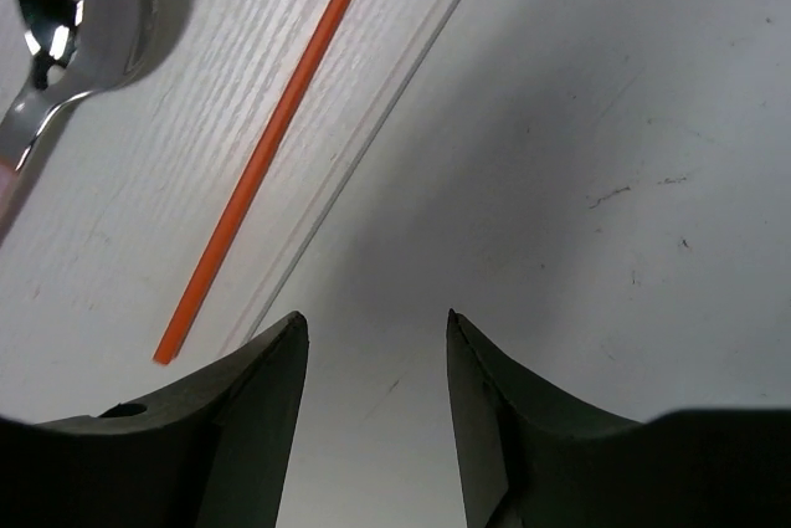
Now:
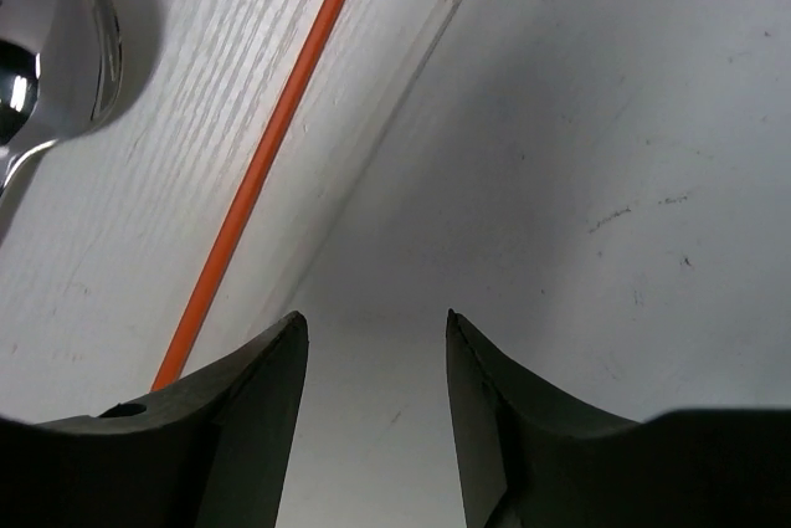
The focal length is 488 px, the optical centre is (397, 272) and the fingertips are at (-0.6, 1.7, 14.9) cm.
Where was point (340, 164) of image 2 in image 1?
[354, 128]
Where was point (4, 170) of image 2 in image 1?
[39, 119]
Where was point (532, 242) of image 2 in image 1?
[533, 216]
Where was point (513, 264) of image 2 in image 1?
[514, 237]
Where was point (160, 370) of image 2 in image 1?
[169, 327]
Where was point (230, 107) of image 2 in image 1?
[252, 69]
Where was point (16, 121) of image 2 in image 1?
[54, 69]
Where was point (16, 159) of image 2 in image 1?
[52, 108]
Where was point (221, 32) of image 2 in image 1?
out of view
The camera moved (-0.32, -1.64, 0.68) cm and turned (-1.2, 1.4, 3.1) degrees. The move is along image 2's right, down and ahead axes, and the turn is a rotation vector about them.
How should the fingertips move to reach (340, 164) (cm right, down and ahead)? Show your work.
Match in image 1: (354, 128)
Lens distortion: small
Corrected for the turn = (354, 128) rotated by (1.2, -1.4, -3.1) degrees = (334, 119)
Disparity in y = 119 - 164 = -45 px
Pixels from centre = 119 - 272 = -153 px
Depth = (focal length * move down - pixels from centre * move ahead) / disparity = (488 * (-1.64) - (-153) * 0.68) / (-45) = (-800.32 - (-104.04)) / (-45) = -696.28 / (-45) = 15.5 cm
Right of the camera = (x - centre x) * depth / focal length = (340 - 397) * 15.5 / 488 = -1.8 cm
Down from the camera = (y - centre y) * depth / focal length = (164 - 272) * 15.5 / 488 = -3.4 cm
From the fingertips = (right, down, depth) - fingertips = (-1.8, -3.4, 15.5) - (-0.6, 1.7, 14.9) = (-1.2, -5.1, 0.6) cm
Is that point where the fingertips would close? no
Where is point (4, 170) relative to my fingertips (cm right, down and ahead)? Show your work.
Match in image 1: (39, 119)
Lens distortion: small
Corrected for the turn = (39, 119) rotated by (1.2, -1.4, -3.1) degrees = (10, 125)
Disparity in y = 125 - 170 = -45 px
Pixels from centre = 125 - 272 = -147 px
Depth = (focal length * move down - pixels from centre * move ahead) / disparity = (488 * (-1.64) - (-147) * 0.68) / (-45) = (-800.32 - (-99.96)) / (-45) = -700.36 / (-45) = 15.6 cm
Right of the camera ~ -12.8 cm
Down from the camera ~ -3.3 cm
From the fingertips = (right, down, depth) - fingertips = (-12.8, -3.3, 15.6) - (-0.6, 1.7, 14.9) = (-12.2, -5.0, 0.7) cm
Is that point where the fingertips would close? no
